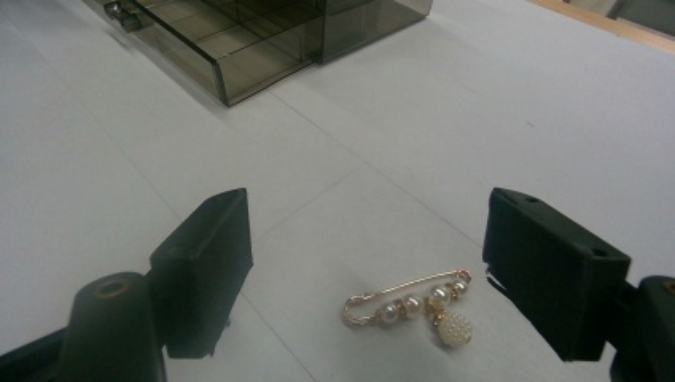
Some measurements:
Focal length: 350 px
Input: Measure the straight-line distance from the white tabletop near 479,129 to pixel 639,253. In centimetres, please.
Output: ~10.2 cm.
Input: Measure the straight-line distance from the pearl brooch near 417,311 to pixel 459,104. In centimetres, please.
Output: ~15.0 cm.
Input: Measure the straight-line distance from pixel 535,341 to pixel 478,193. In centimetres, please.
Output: ~7.5 cm.
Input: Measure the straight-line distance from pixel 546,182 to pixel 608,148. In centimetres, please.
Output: ~6.1 cm.
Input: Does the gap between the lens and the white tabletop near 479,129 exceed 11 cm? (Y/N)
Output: Y.
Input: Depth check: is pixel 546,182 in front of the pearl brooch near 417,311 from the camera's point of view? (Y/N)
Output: N.
